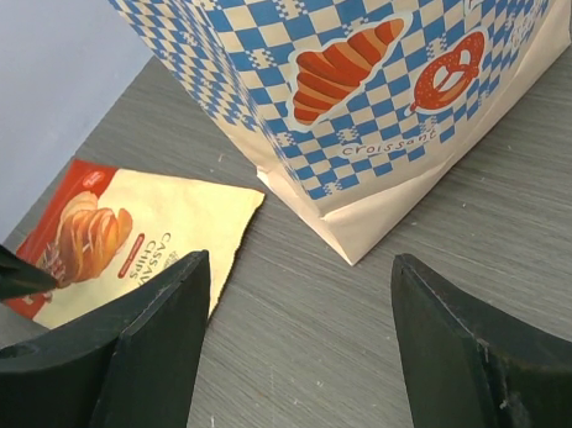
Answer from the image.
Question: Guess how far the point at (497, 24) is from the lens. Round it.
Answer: About 27 cm

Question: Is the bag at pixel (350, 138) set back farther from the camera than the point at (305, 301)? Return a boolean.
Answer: False

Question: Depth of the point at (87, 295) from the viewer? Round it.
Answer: About 50 cm

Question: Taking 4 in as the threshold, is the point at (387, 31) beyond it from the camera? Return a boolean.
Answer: True

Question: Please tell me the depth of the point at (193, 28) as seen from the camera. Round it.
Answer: About 26 cm

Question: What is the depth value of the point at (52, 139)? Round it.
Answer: About 70 cm

